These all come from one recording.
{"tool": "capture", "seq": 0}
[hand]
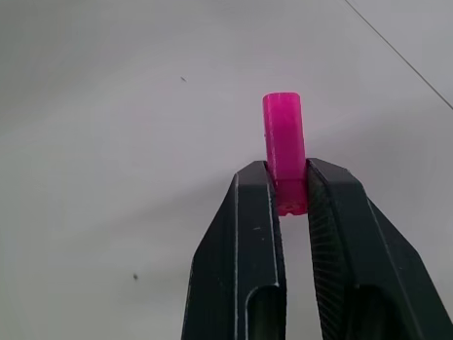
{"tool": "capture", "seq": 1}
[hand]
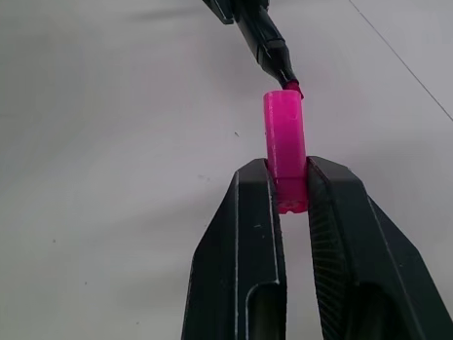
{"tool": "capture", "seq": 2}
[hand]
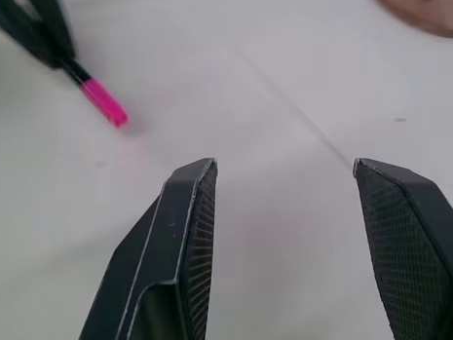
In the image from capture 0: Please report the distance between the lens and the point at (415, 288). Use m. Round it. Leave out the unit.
0.06
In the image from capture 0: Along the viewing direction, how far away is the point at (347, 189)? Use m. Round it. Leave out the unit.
0.07
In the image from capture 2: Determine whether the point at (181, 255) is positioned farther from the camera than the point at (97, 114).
Nope
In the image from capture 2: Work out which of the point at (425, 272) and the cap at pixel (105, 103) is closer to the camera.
point at (425, 272)
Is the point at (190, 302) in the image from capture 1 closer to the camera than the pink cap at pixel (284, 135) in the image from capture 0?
Yep
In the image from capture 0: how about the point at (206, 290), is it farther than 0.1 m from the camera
Nope
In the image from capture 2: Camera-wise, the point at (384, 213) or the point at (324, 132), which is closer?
point at (384, 213)
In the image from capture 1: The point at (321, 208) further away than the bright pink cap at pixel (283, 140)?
Nope
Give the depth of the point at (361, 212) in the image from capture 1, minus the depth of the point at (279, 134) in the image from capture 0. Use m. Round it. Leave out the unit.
-0.03
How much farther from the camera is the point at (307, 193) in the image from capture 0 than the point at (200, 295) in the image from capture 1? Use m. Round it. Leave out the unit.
0.03
